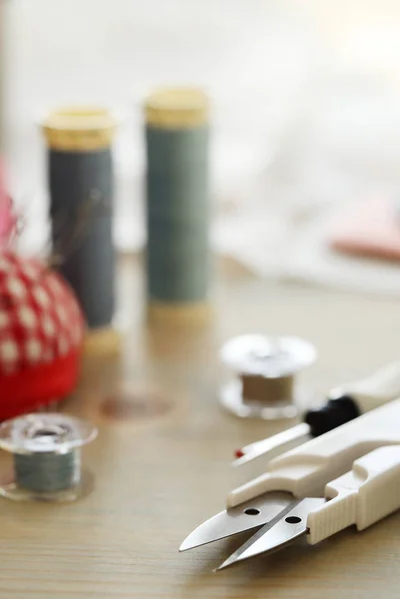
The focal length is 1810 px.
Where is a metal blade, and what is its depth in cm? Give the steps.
Pixel: (238, 519)
Endpoints: (179, 547), (292, 495)
Size in the image = √((292 - 179)² + (547 - 495)²) = 124 px
Actual size ≈ 2.4 cm
Distance = focal length · actual size / size in the image = 1810 · 2.4 / 124 = 35.0 cm
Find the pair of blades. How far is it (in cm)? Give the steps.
Pixel: (260, 516)
Endpoints: (180, 546), (324, 502)
Size in the image = √((324 - 180)² + (546 - 502)²) = 151 px
Actual size ≈ 2.9 cm
Distance = focal length · actual size / size in the image = 1810 · 2.9 / 151 = 34.8 cm
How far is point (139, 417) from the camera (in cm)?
40.7
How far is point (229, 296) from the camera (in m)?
0.492
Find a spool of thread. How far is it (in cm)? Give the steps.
Pixel: (84, 212)
Endpoints: (74, 108), (98, 349)
Size in the image = √((98 - 74)² + (349 - 108)²) = 242 px
Actual size ≈ 5.9 cm
Distance = focal length · actual size / size in the image = 1810 · 5.9 / 242 = 44.1 cm
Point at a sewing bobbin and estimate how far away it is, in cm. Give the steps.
Pixel: (264, 375)
Endpoints: (233, 413), (295, 337)
Size in the image = √((295 - 233)² + (413 - 337)²) = 98 px
Actual size ≈ 2.2 cm
Distance = focal length · actual size / size in the image = 1810 · 2.2 / 98 = 40.6 cm
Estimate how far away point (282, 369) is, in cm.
41.0
